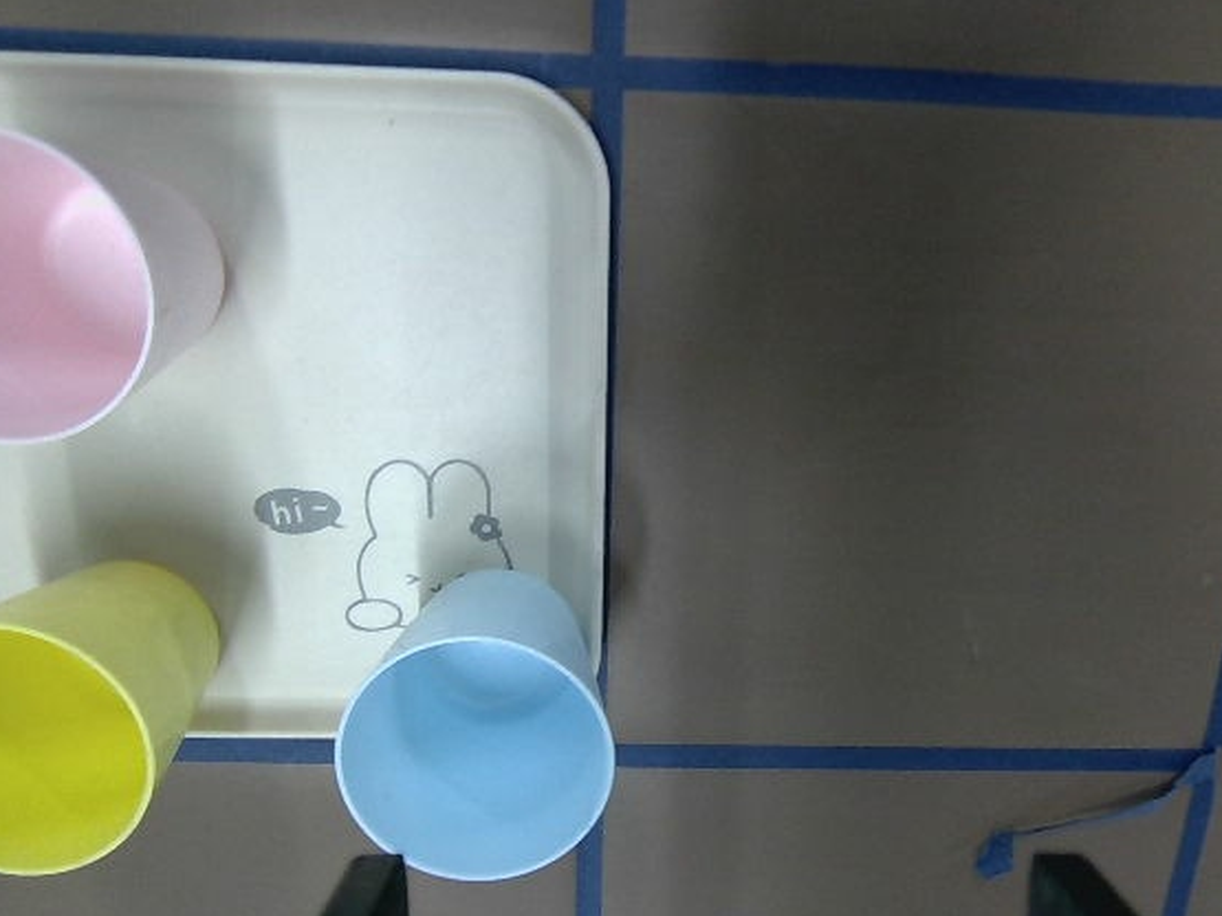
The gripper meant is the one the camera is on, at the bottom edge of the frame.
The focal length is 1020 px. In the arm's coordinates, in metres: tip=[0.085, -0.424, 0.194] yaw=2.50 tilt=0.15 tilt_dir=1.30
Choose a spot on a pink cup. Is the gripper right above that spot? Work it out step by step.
Pink cup: pixel (78, 280)
Spot straight below the gripper: (655, 529)
Offset right in the picture ≈ -0.176 m
Offset up in the picture ≈ 0.090 m
Picture right, in the arm's axes = (cos(yaw), sin(yaw)) = (cos(2.50), sin(2.50)) = (-0.801, 0.598)
Picture up, in the arm's axes = (-sin(yaw), cos(yaw)) = (-0.598, -0.801)
Move = offset right * picture right + offset up * picture up = -0.176 * (-0.801, 0.598) + 0.090 * (-0.598, -0.801) = (0.087, -0.177) m
New position = tip + move = (0.085, -0.424) + (0.087, -0.177) = (0.172, -0.601) m
Length of the move = sqrt(0.087^2 + (-0.177)^2) = 0.197 m
Lined up (within 0.02 m)? 0.197 >= 0.02, so no
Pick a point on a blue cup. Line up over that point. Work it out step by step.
Blue cup: pixel (474, 745)
Spot straight below the gripper: (655, 529)
Offset right in the picture ≈ -0.065 m
Offset up in the picture ≈ -0.067 m
Picture right, in the arm's axes = (cos(yaw), sin(yaw)) = (cos(2.50), sin(2.50)) = (-0.801, 0.598)
Picture up, in the arm's axes = (-sin(yaw), cos(yaw)) = (-0.598, -0.801)
Move = offset right * picture right + offset up * picture up = -0.065 * (-0.801, 0.598) + (-0.067) * (-0.598, -0.801) = (0.092, 0.015) m
New position = tip + move = (0.085, -0.424) + (0.092, 0.015) = (0.177, -0.409) m
Length of the move = sqrt(0.092^2 + 0.015^2) = 0.093 m
Lined up before moving (within 0.02 m)? 0.093 >= 0.02, so no
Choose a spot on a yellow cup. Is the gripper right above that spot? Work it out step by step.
Yellow cup: pixel (73, 683)
Spot straight below the gripper: (655, 529)
Offset right in the picture ≈ -0.192 m
Offset up in the picture ≈ -0.037 m
Picture right, in the arm's axes = (cos(yaw), sin(yaw)) = (cos(2.50), sin(2.50)) = (-0.801, 0.598)
Picture up, in the arm's axes = (-sin(yaw), cos(yaw)) = (-0.598, -0.801)
Move = offset right * picture right + offset up * picture up = -0.192 * (-0.801, 0.598) + (-0.037) * (-0.598, -0.801) = (0.176, -0.085) m
New position = tip + move = (0.085, -0.424) + (0.176, -0.085) = (0.261, -0.509) m
Length of the move = sqrt(0.176^2 + (-0.085)^2) = 0.195 m
Lined up (within 0.02 m)? 0.195 >= 0.02, so no
